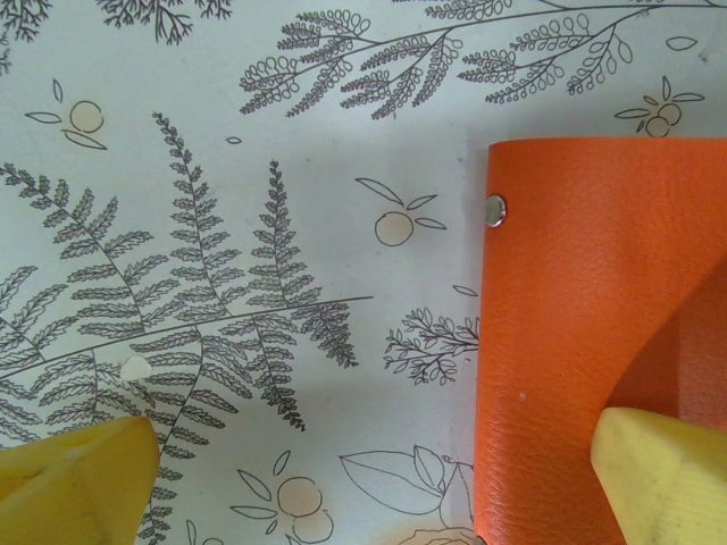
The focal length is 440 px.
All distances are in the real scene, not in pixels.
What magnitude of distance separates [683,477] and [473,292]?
5.0cm

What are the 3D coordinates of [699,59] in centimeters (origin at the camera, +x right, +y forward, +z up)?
(7.4, 9.8, 4.8)

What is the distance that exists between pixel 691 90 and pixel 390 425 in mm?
102

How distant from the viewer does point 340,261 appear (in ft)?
0.330

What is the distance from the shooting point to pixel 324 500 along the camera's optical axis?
10.4 cm

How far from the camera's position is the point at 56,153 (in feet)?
0.325

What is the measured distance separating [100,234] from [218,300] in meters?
0.031

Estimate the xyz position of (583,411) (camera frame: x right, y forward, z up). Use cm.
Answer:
(4.3, 8.8, -2.8)

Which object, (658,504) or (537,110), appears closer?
(658,504)

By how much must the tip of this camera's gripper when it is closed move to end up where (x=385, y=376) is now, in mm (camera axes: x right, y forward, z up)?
(2, 8, 11)

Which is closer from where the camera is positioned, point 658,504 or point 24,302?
point 658,504

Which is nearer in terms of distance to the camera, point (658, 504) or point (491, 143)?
point (658, 504)

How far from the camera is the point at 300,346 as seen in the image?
102mm

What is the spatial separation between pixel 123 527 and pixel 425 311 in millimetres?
74

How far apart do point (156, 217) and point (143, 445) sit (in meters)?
0.049

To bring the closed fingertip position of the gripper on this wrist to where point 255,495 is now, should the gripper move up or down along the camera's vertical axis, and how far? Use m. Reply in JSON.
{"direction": "down", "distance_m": 0.018}

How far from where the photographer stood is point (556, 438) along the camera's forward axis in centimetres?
8.9

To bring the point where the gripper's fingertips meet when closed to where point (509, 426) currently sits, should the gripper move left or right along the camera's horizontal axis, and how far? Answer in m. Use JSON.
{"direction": "right", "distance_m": 0.028}

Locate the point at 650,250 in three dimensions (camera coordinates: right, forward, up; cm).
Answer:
(5.4, 8.3, 0.4)

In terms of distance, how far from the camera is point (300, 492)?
4.09 inches

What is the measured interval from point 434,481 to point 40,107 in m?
0.124

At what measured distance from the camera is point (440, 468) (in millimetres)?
103

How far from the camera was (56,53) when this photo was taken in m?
0.098

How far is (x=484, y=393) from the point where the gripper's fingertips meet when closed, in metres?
0.025

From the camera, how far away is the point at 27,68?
98 mm
